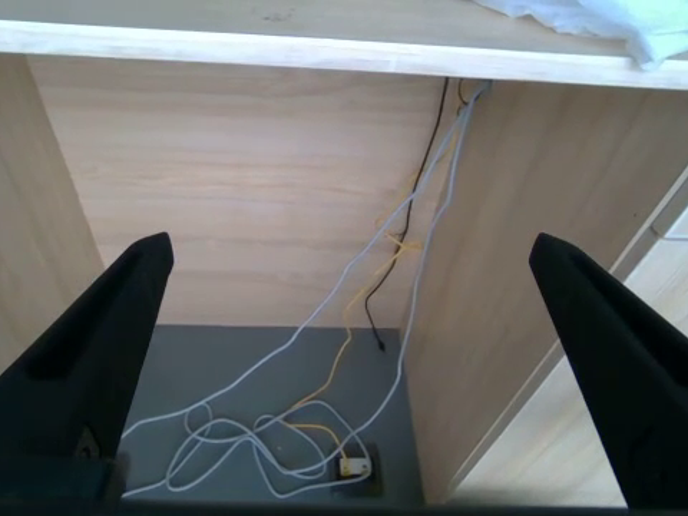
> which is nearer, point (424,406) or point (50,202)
point (50,202)
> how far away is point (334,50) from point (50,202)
75.1 cm
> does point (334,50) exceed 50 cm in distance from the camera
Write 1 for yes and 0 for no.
0
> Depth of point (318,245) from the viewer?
106.3 cm
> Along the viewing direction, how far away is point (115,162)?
89.0 cm
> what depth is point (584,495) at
89.3 cm
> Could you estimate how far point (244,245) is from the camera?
105.3 cm
